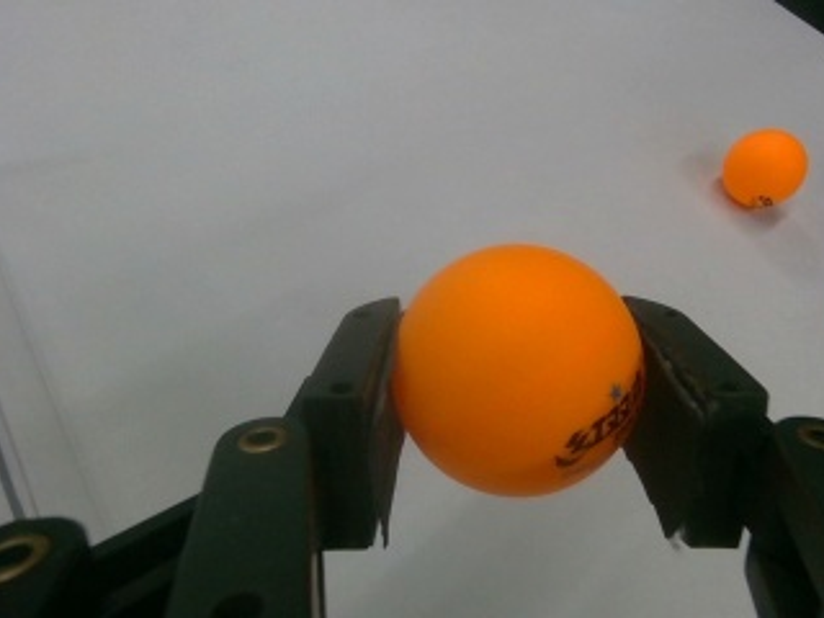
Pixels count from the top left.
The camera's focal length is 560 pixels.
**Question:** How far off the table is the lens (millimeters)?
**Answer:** 182 millimeters.

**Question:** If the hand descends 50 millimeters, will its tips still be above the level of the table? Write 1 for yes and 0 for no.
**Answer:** 1.

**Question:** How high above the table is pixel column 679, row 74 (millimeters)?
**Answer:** 0 millimeters.

